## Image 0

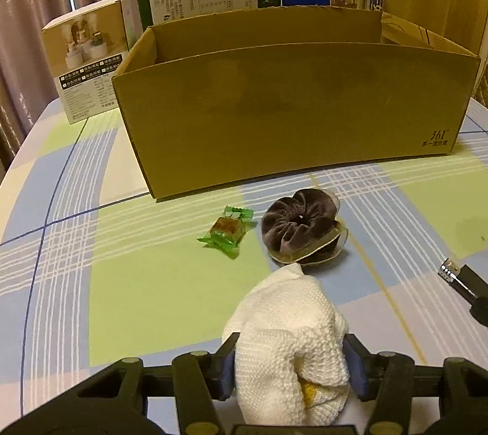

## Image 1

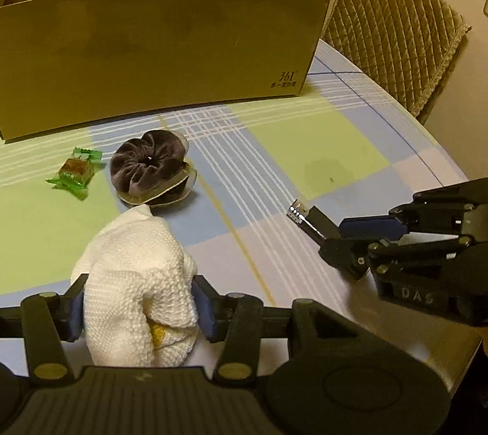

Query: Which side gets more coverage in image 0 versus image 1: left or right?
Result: Left.
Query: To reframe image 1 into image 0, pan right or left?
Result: Left.
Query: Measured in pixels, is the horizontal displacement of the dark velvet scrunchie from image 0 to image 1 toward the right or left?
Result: Left.
